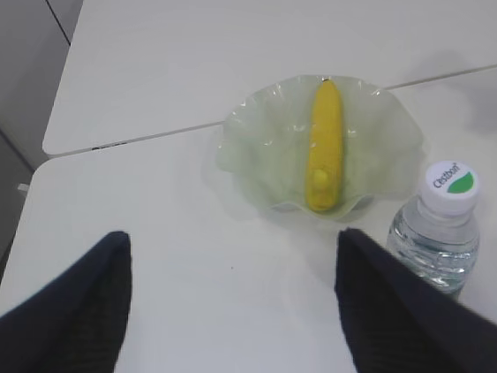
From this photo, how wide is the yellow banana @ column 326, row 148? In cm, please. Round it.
4 centimeters.
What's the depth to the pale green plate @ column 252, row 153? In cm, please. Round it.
52 centimeters.
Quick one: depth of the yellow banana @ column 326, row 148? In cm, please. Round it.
48 centimeters.
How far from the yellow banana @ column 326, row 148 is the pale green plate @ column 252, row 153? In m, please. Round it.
0.09 meters.
